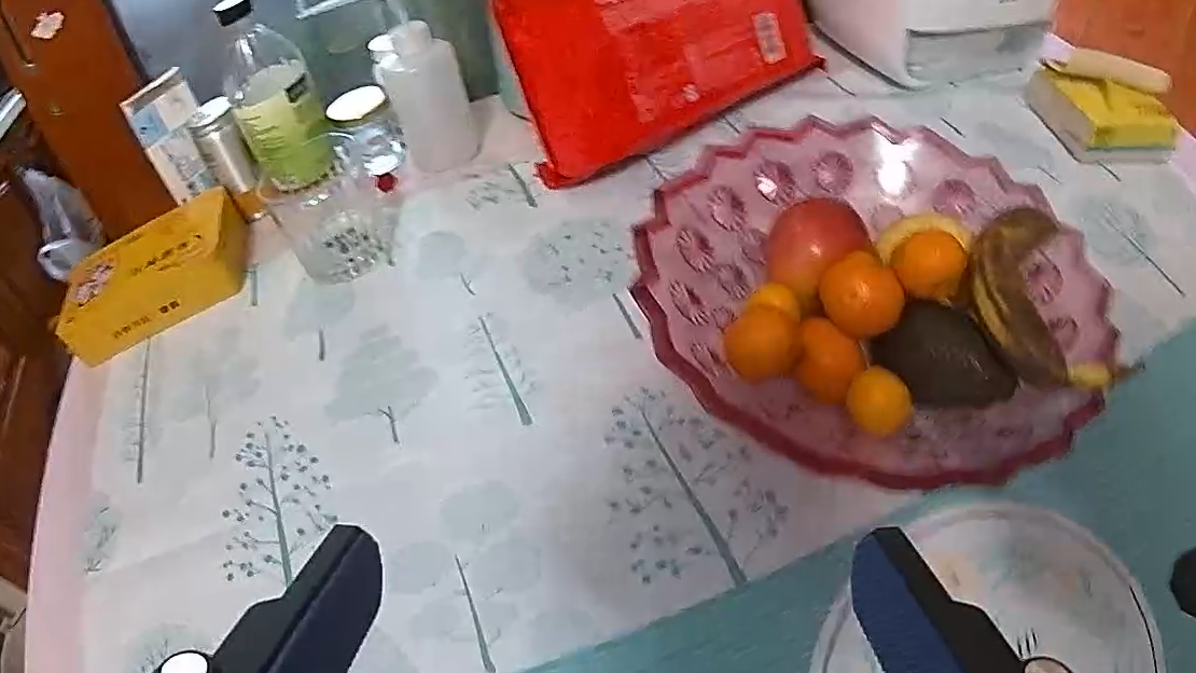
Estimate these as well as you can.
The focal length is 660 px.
How far away from the viewer does the red apple @ (x=812, y=232) sit? Report lengths in m. Reply in plain English. Answer: I'd estimate 0.352 metres.
How distant is the red apple @ (x=812, y=232) from the red package @ (x=644, y=42)? Report lengths in m. Reply in plain English. Answer: Looks like 0.212 metres.
Ignore everything else; how wide is the round orange citrus @ (x=764, y=334)? Report lengths in m. Reply in plain English. Answer: It's about 0.039 metres across.
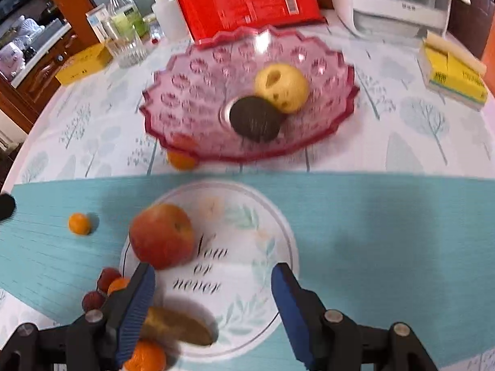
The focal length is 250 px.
How far away from the viewer does the red apple @ (x=161, y=233) sit? Report lengths in m. Reply in plain English. Answer: I'd estimate 0.223 metres.
How distant is the orange @ (x=147, y=361) from the red apple @ (x=161, y=233)? Report lengths in m. Reply in plain English. Answer: Looks like 0.127 metres.
Ignore everything else; how wide is the red apple @ (x=161, y=233)? Report lengths in m. Reply in plain English. Answer: It's about 0.064 metres across.
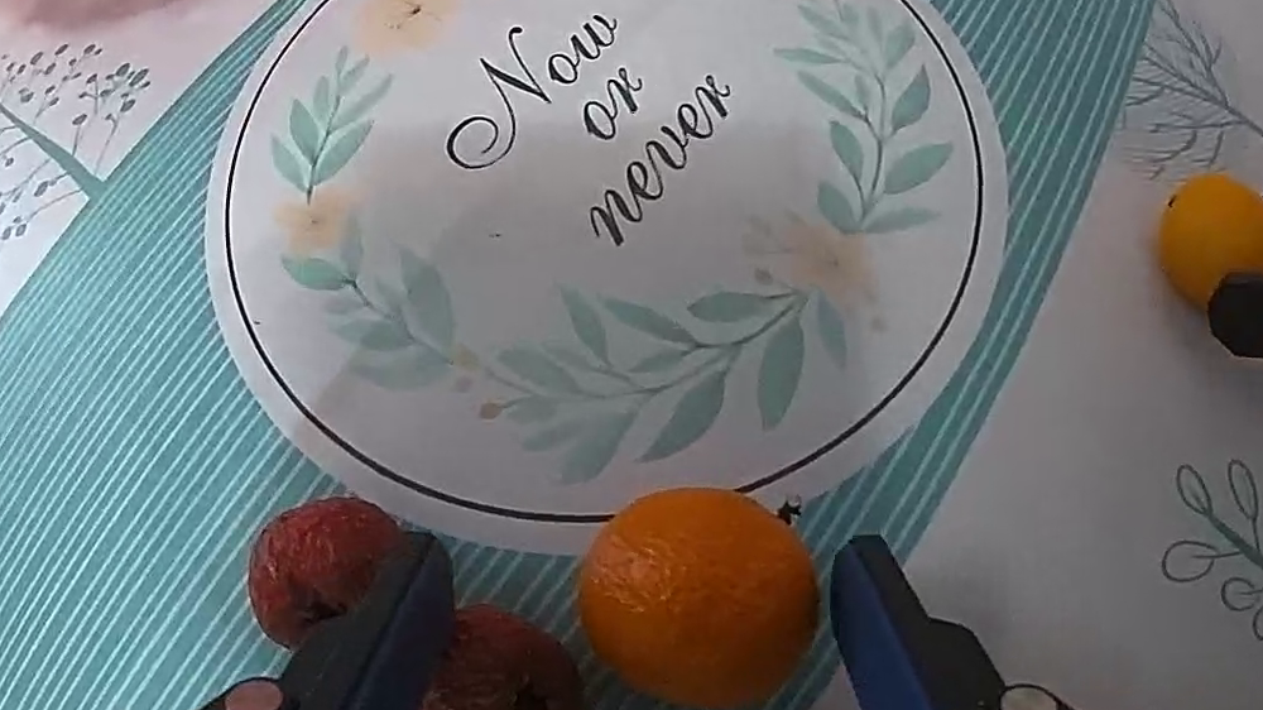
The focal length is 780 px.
How far away from the viewer does the red fruit @ (x=505, y=704) sit? Report lengths in m. Reply in plain English. Answer: I'd estimate 0.114 metres.
How distant is the small orange fruit @ (x=695, y=584) from the red fruit @ (x=505, y=704)? Report lengths in m. Reply in plain English. Answer: Looks like 0.037 metres.
Ignore everything else; how wide is the small orange fruit @ (x=695, y=584)? Report lengths in m. Reply in plain English. Answer: It's about 0.037 metres across.
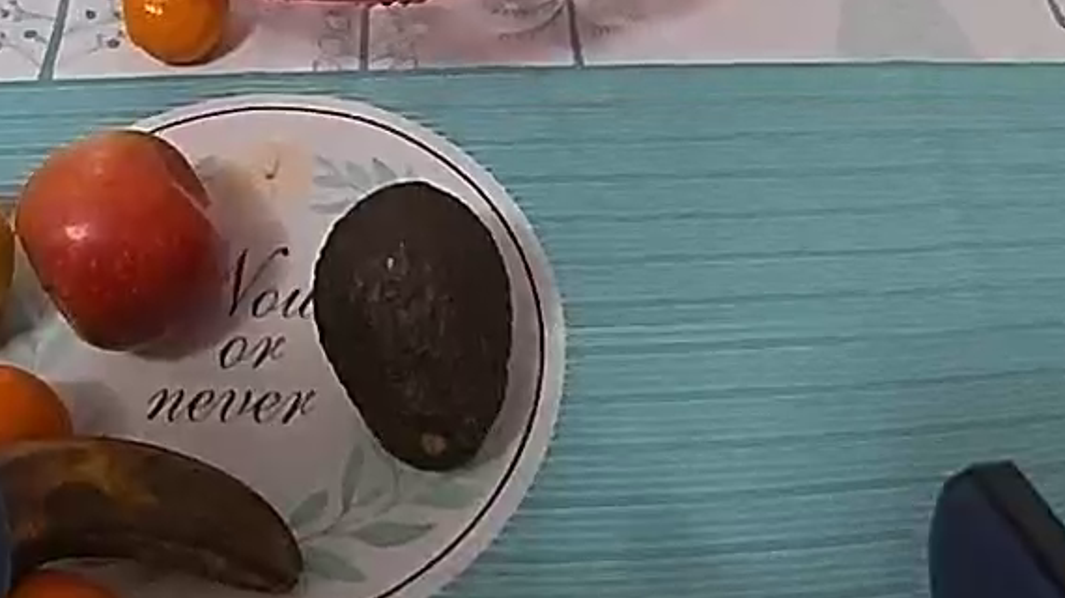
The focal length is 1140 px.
How far away from the viewer does the avocado sit? Report lengths in m. Reply in plain English. Answer: I'd estimate 0.308 metres.
How distant is the avocado @ (x=408, y=294) from the red apple @ (x=116, y=227)? Report lengths in m. Reply in plain English. Answer: Looks like 0.087 metres.
Ignore everything else; how wide is the avocado? Report lengths in m. Reply in plain English. Answer: It's about 0.055 metres across.
